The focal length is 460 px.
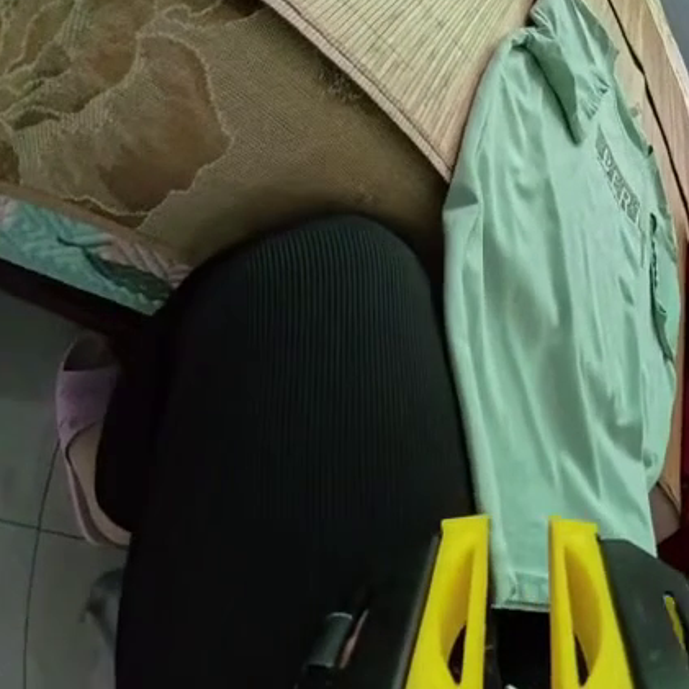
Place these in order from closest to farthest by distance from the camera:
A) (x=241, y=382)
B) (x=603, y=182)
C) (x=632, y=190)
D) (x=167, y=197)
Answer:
(x=241, y=382) → (x=167, y=197) → (x=603, y=182) → (x=632, y=190)

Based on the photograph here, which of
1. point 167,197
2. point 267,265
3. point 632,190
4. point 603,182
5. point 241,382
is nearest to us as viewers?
point 241,382

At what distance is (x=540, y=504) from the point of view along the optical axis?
1.235ft

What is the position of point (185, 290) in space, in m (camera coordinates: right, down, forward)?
(-0.103, -0.039, 0.310)

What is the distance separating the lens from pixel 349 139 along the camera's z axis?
0.972 feet

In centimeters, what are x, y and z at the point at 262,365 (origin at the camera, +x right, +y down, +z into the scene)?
(-4.0, 0.9, 23.4)

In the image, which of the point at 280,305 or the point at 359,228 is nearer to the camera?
the point at 280,305

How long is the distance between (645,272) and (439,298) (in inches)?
22.00

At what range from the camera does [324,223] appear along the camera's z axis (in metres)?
0.296

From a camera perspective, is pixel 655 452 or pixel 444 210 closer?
pixel 444 210

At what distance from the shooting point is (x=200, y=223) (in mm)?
340

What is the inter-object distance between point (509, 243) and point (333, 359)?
19.5 cm

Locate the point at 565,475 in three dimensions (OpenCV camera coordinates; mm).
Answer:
(211, 119, 399)

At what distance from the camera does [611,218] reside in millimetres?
560

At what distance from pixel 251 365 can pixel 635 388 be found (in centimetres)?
47.9

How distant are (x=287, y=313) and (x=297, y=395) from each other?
0.151 feet

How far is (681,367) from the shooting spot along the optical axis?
0.843 m

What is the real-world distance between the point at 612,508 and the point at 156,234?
499mm

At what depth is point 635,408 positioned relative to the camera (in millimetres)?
496

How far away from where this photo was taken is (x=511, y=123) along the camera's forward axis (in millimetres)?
387

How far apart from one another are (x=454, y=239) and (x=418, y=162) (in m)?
0.060

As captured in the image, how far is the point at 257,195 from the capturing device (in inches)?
12.61

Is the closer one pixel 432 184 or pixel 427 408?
pixel 427 408
